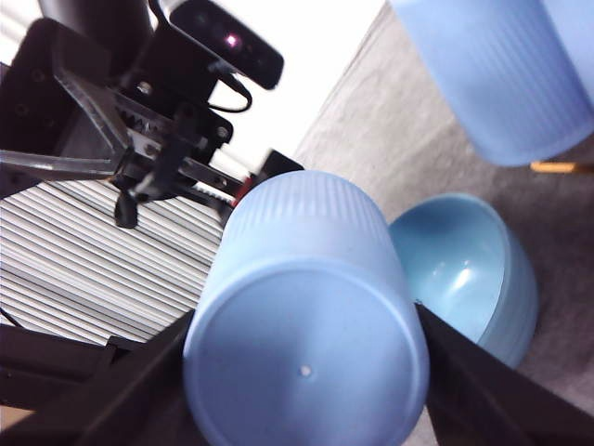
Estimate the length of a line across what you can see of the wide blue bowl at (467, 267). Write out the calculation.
Actual size ≈ 9.4 cm
Edge pixels: (402, 215), (537, 314)
Size in pixels = sqrt((537 - 402)^2 + (314 - 215)^2) = 167 px
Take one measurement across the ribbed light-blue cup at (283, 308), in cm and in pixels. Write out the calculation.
Actual size ≈ 4.7 cm
Edge pixels: (198, 308), (414, 308)
Size in pixels = 414 - 198 = 216 px
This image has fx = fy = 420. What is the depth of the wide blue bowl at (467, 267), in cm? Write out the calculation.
Distance = focal length * actual size / size in pixels = 420 * 9.4 / 167 = 23.6 cm
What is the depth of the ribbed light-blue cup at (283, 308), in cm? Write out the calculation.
Distance = focal length * actual size / size in pixels = 420 * 4.7 / 216 = 9.1 cm
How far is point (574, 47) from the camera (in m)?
0.152
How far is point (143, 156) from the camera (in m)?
0.232
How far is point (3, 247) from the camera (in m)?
0.870
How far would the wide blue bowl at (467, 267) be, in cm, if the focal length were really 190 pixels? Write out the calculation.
Distance = focal length * actual size / size in pixels = 190 * 9.4 / 167 = 10.7 cm
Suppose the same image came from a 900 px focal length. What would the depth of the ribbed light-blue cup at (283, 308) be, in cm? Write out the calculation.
Distance = focal length * actual size / size in pixels = 900 * 4.7 / 216 = 19.6 cm
